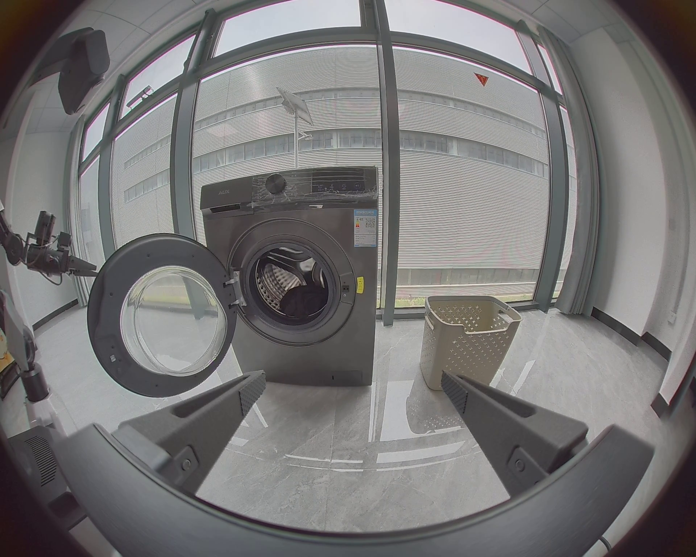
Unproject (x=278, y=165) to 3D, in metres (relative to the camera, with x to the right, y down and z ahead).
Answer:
(-0.441, -0.710, 1.038)

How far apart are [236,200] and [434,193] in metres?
1.06

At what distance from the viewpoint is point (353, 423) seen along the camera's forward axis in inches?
22.62

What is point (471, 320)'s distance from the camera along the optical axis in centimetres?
80.0

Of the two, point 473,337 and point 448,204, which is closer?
point 473,337

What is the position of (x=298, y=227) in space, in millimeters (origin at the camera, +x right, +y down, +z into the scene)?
(-147, -150, 530)

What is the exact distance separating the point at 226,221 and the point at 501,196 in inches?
62.24

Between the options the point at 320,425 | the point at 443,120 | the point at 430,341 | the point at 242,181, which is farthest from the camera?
the point at 443,120

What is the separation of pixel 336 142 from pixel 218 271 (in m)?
0.99

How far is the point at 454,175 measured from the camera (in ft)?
3.26

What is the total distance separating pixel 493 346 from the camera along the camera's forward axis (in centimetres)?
58.5

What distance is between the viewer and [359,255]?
1.815 ft

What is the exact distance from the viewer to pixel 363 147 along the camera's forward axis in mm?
999

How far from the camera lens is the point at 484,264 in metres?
1.19

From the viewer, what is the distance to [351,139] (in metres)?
0.99

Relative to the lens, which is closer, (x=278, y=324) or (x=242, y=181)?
(x=242, y=181)

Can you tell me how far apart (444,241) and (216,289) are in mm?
1234

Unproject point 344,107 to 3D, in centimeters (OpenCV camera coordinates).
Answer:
(-2.8, -105.6, 91.7)

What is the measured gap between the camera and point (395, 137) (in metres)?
0.85

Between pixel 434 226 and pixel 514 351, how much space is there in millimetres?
902

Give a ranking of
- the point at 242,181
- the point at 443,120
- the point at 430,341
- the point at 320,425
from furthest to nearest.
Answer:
the point at 443,120
the point at 430,341
the point at 320,425
the point at 242,181

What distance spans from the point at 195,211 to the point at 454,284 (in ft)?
6.47

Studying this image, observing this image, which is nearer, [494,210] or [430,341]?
[430,341]
